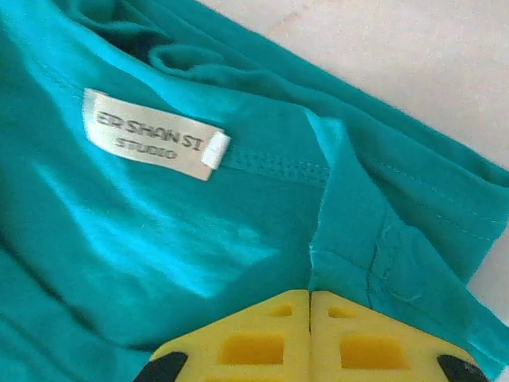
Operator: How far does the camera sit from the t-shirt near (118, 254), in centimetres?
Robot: Approximately 13.5 cm.
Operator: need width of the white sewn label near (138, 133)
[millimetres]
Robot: About 16 mm across.
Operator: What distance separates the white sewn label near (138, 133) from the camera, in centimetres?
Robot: Depth: 11.1 cm.
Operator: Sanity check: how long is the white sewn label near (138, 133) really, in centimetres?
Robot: Roughly 4.0 cm.
